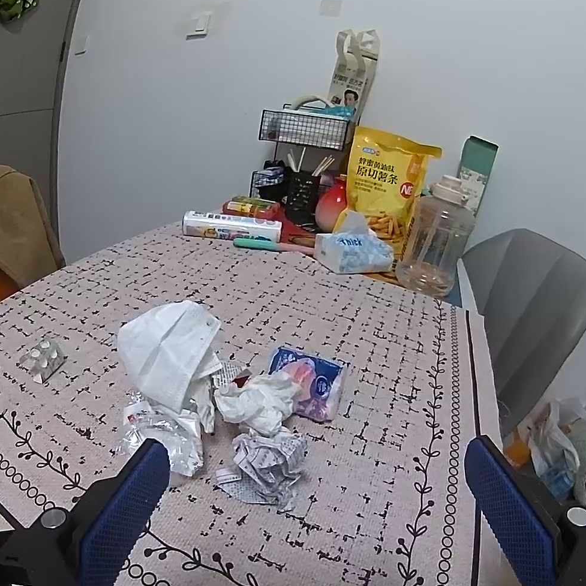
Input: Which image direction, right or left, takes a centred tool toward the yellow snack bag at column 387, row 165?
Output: right
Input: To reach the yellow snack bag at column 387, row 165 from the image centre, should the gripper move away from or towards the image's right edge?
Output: towards
